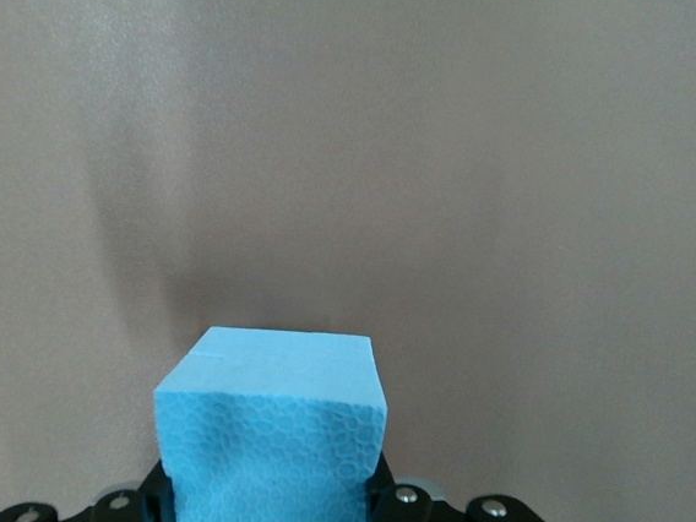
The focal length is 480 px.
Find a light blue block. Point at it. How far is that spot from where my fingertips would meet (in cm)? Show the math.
Where the fingertips would meet: at (275, 451), depth ≈ 16.4 cm
Light blue block: at (272, 414), depth ≈ 12.2 cm
Forward = object depth − fingertip depth = 12.2 − 16.4 = -4.2 cm
Right of the fingertips ≈ 0.2 cm
Down from the fingertips ≈ -2.5 cm
Distance = √(forward² + right² + down²) = √((-4.2)² + 0.2² + (-2.5)²) = 4.9 cm
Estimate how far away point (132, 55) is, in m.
0.156
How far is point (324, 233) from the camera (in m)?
0.176
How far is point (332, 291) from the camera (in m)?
0.181
